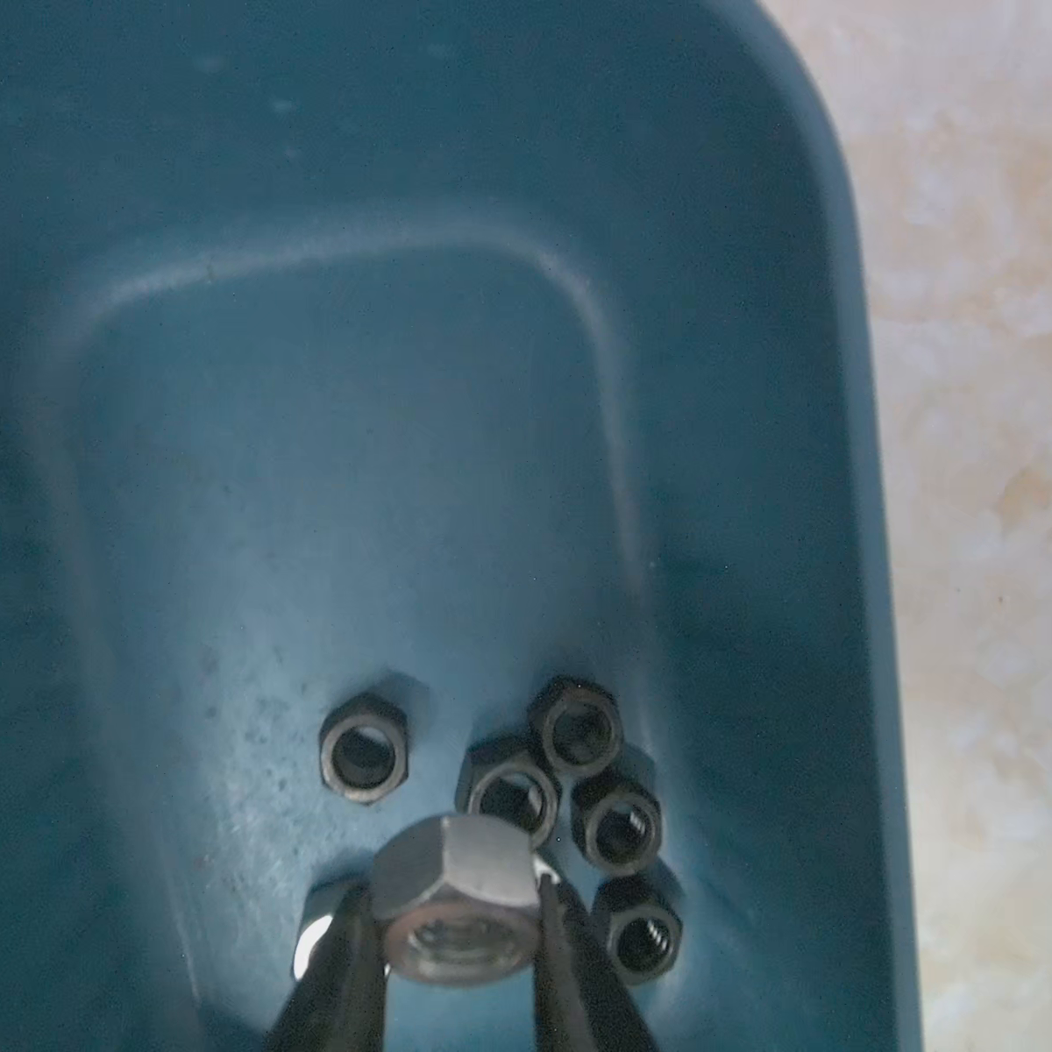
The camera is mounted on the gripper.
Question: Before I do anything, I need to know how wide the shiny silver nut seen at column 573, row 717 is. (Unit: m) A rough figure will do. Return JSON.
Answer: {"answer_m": 0.02}

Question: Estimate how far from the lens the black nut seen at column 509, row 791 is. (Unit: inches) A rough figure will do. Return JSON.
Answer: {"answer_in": 6}

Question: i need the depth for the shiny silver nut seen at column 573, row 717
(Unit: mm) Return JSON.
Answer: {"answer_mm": 152}

